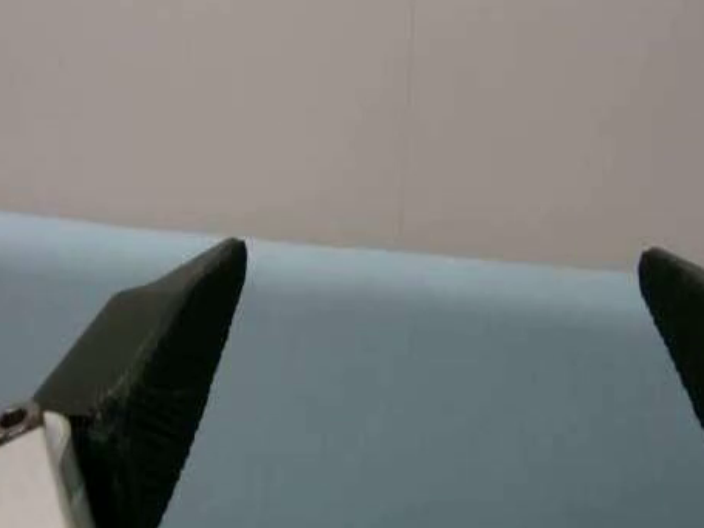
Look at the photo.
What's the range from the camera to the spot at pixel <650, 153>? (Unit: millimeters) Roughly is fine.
771mm

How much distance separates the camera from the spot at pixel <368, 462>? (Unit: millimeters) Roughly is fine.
467mm

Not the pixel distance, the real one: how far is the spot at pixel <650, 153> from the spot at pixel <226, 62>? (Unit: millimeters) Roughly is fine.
686mm

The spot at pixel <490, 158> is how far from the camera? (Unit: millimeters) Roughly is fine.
797mm

